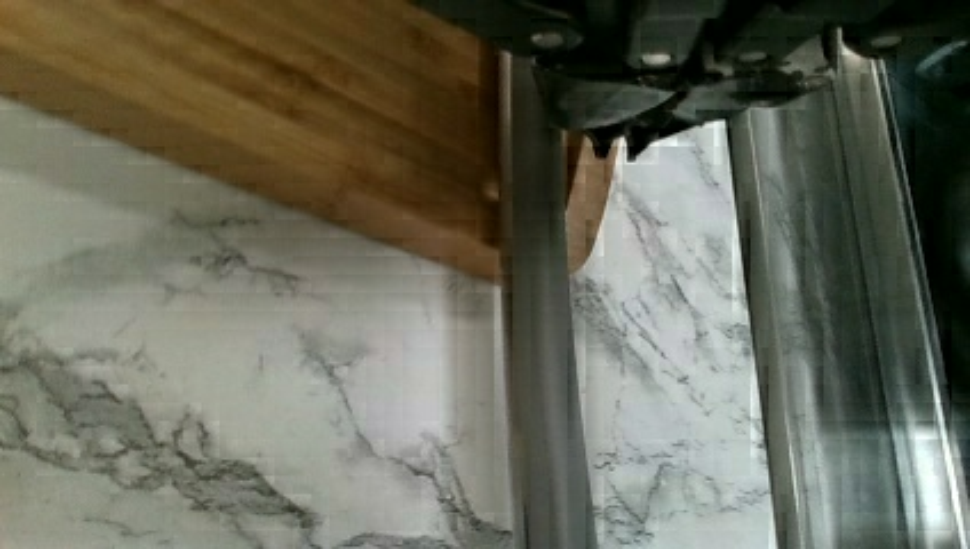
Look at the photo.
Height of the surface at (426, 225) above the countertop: 1.6cm
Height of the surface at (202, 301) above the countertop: 0.0cm
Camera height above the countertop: 16.1cm
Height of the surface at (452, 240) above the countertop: 1.5cm
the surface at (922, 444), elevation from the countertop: 4.0cm
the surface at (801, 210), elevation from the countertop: 1.8cm
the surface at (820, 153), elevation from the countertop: 2.5cm
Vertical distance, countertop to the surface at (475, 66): 2.0cm
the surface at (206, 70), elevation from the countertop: 1.8cm
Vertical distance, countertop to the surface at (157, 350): 0.0cm
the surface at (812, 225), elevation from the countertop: 2.0cm
